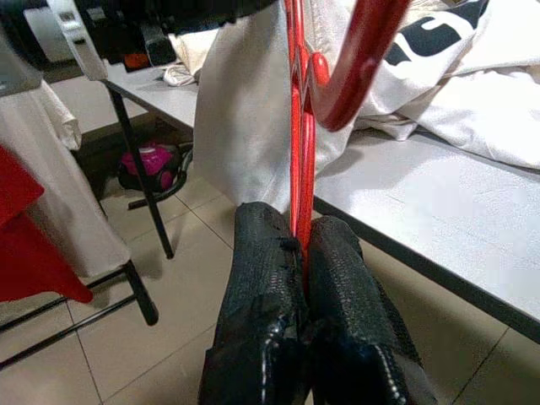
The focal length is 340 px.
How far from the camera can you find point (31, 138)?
70.6 centimetres

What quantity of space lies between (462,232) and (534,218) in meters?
0.051

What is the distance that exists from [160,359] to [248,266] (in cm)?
98.4

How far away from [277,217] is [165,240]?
117.4 cm

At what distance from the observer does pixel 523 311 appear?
19.3 centimetres

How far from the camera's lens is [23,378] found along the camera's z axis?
92.1cm

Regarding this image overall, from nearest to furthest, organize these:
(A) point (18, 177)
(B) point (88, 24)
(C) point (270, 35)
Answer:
(B) point (88, 24)
(C) point (270, 35)
(A) point (18, 177)

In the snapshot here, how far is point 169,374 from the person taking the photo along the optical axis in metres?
0.874

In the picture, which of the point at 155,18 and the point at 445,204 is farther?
the point at 445,204

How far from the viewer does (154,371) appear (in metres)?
0.887

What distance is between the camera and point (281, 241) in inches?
2.89

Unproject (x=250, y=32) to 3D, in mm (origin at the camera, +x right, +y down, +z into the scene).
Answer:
(-12, -110, 222)

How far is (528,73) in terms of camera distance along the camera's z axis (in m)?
0.333

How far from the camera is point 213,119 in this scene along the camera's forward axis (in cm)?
26.7

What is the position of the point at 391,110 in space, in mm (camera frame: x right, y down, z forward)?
(115, -83, 316)

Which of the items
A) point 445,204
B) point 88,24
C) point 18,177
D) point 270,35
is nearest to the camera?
point 88,24

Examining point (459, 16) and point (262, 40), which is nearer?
point (262, 40)

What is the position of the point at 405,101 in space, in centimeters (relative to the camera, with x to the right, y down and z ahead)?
(12.6, -9.0, 31.2)

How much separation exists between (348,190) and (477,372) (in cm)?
77.9

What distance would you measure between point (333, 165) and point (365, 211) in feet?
0.238

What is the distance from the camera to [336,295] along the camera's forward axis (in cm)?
6.2

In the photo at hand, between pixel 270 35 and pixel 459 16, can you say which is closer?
pixel 270 35
